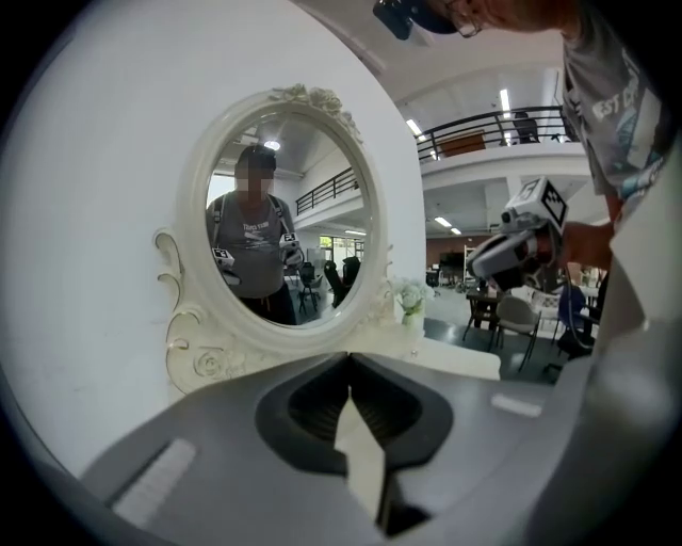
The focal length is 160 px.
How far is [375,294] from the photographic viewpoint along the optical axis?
530 millimetres

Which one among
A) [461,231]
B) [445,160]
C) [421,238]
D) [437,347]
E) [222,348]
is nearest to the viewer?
[222,348]

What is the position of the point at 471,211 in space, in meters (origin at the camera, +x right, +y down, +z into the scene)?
(3.294, -1.597, 3.351)

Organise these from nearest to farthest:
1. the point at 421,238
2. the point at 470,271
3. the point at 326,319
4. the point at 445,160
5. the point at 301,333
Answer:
the point at 470,271, the point at 301,333, the point at 326,319, the point at 421,238, the point at 445,160

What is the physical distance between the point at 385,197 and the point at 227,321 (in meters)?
0.593

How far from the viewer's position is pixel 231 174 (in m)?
0.243

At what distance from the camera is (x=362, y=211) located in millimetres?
509

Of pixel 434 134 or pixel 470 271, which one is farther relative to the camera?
pixel 434 134

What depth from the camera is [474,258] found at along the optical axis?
0.609 ft

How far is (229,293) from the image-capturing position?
253mm

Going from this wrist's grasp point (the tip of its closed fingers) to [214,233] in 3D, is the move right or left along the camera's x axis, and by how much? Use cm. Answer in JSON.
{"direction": "left", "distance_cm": 23.6}

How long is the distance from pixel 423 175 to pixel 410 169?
2407 millimetres

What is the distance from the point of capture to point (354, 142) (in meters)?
0.414

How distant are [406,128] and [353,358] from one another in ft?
4.431

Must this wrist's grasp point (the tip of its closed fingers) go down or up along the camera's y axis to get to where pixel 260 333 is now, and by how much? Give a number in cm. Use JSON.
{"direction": "down", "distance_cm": 6.3}

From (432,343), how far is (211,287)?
77.2 centimetres

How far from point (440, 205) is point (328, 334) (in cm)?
418.8

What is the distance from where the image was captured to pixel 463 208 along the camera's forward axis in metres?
3.269

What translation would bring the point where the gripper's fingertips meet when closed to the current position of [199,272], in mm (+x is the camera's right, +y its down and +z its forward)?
(-240, -55, 98)

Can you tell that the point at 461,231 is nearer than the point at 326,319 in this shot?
No

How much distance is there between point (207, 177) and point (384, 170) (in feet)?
1.879

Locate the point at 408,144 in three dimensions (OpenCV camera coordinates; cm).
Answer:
(41.9, -83.4, 83.1)

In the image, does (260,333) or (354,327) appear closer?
(260,333)

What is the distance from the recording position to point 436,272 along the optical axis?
5007mm

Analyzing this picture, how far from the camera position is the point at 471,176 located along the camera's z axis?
1.983 m

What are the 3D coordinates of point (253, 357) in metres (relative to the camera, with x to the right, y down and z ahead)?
(-0.183, 0.170, 0.277)

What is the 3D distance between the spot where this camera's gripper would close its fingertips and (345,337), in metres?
0.367
